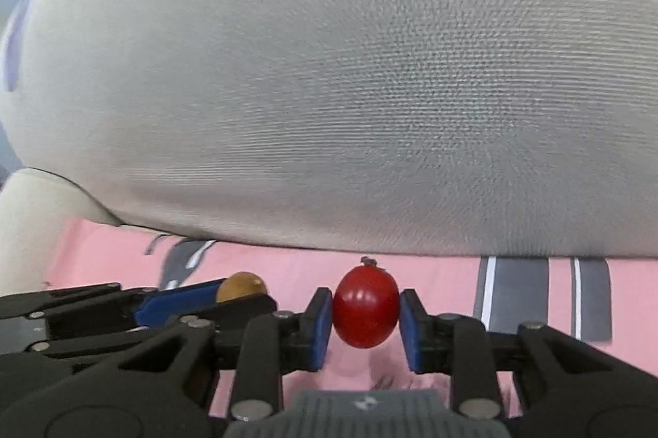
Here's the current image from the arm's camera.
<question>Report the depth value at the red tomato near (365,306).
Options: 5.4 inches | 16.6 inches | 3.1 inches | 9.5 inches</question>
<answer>5.4 inches</answer>
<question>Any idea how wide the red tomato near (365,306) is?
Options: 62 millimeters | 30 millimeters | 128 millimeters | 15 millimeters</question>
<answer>30 millimeters</answer>
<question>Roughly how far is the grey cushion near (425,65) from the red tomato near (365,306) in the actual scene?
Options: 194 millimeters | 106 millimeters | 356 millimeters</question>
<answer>106 millimeters</answer>
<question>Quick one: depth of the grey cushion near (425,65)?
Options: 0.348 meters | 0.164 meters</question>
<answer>0.164 meters</answer>
